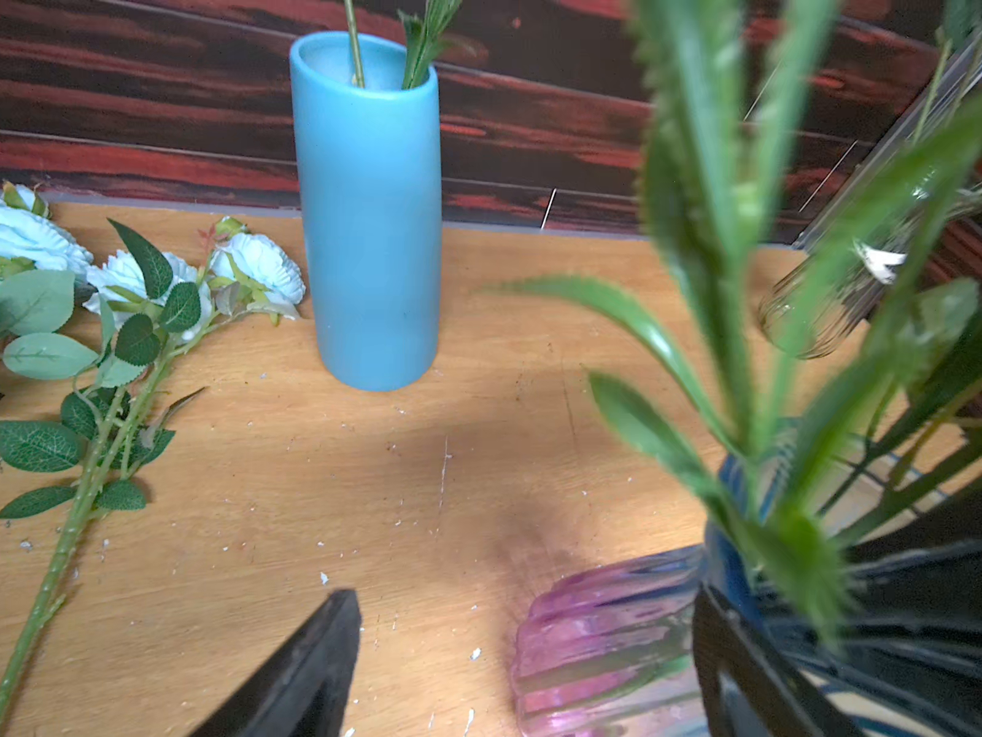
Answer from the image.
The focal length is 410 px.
### you need to point at the blue vase @ (364, 134) - up or down in your camera picture?
In this camera frame, the fingers aim at the blue vase @ (364, 134) once they move up.

### Please give the three-axis offset from the jaws to the green stem @ (356, 54). Round it.
The hand-frame displacement from the fingertips to the green stem @ (356, 54) is 0.09 m left, 0.13 m up and 0.21 m forward.

### Work out how far left or right the blue vase @ (364, 134) is from the claw. Round it.
Measured sideways from the fingers, the position of the blue vase @ (364, 134) is 0.08 m left.

### Give me the range from the camera to the blue vase @ (364, 134). Round it.
Looking through the camera, the blue vase @ (364, 134) is about 0.21 m away.

